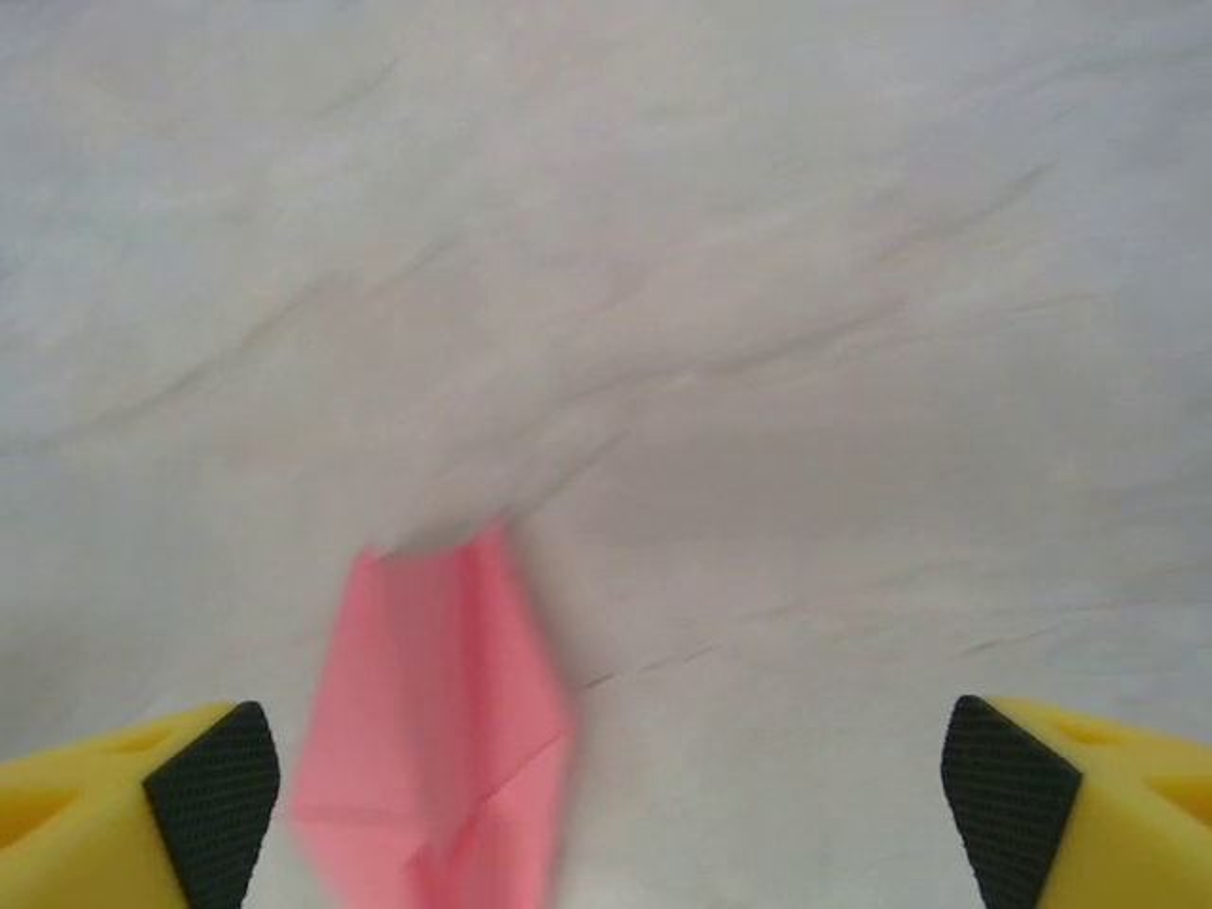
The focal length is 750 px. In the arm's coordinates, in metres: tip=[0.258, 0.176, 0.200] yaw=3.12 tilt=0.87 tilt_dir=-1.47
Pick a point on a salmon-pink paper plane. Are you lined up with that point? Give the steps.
Salmon-pink paper plane: pixel (427, 786)
Where the gripper would land if it went straight down: (685, 760)
Error right in the image ≈ -0.098 m
Error up in the image ≈ -0.009 m
Image right, in the arm's axes = (cos(yaw), sin(yaw)) = (cos(3.12), sin(3.12)) = (-1.000, 0.022)
Image up, in the arm's axes = (-sin(yaw), cos(yaw)) = (-0.022, -1.000)
Move = error right × image right + error up × image up = -0.098 × (-1.000, 0.022) + (-0.009) × (-0.022, -1.000) = (0.098, 0.007) m
Target = tip + move = (0.258, 0.176) + (0.098, 0.007) = (0.356, 0.183) m
Distance to move = √(0.098² + 0.007²) = 0.098 m
Lined up (within 0.02 m)? 0.098 ≥ 0.02, so no
